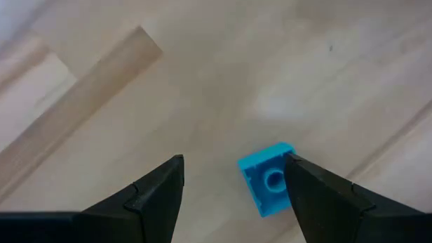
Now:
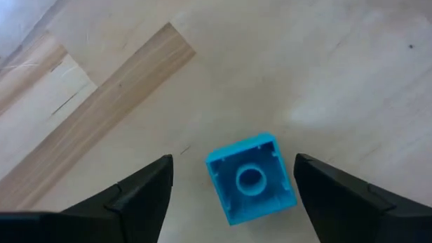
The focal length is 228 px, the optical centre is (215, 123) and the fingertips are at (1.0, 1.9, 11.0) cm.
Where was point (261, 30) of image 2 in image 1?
[217, 34]
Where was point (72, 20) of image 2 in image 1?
[54, 23]
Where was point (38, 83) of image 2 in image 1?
[24, 77]
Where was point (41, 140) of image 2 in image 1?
[28, 125]
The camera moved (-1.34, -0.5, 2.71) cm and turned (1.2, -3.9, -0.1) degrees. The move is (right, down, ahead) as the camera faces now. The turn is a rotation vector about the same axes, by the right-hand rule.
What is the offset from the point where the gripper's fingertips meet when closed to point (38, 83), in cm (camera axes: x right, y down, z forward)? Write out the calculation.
In image 1: (24, 77)
Lens distortion: small, but the parallax is too slight for a reliable depth
Depth by eye ≈ 12.2 cm
Right of the camera = (x − centre x) × depth / focal length = (38 − 215) × 12.2 / 228 = -9.5 cm
Down from the camera = (y − centre y) × depth / focal length = (83 − 123) × 12.2 / 228 = -2.1 cm
From the fingertips = (right, down, depth) − fingertips = (-9.5, -2.1, 12.2) − (1.0, 1.9, 11.0) = (-10.5, -4.0, 1.2) cm
Would the fingertips close on that exact spot? no
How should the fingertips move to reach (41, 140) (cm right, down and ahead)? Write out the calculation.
In image 1: (28, 125)
Lens distortion: small, but the parallax is too slight for a reliable depth
Depth by eye ≈ 12.4 cm
Right of the camera = (x − centre x) × depth / focal length = (41 − 215) × 12.4 / 228 = -9.5 cm
Down from the camera = (y − centre y) × depth / focal length = (140 − 123) × 12.4 / 228 = 0.9 cm
From the fingertips = (right, down, depth) − fingertips = (-9.5, 0.9, 12.4) − (1.0, 1.9, 11.0) = (-10.5, -1.0, 1.4) cm
Would the fingertips close on that exact spot? no
